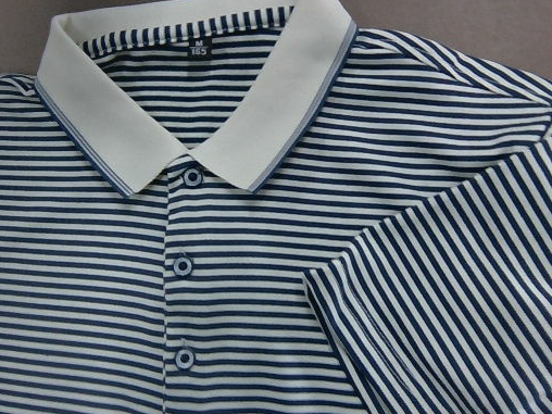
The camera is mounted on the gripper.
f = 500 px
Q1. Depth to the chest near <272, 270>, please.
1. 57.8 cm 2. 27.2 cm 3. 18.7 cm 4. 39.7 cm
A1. 2

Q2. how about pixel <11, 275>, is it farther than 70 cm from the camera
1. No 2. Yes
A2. 1

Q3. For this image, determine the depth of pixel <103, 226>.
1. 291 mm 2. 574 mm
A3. 1

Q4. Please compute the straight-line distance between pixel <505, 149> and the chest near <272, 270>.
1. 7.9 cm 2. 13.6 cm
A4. 2

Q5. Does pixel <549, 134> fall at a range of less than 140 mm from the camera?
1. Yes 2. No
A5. 2

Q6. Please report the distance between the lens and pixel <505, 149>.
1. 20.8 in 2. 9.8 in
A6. 2

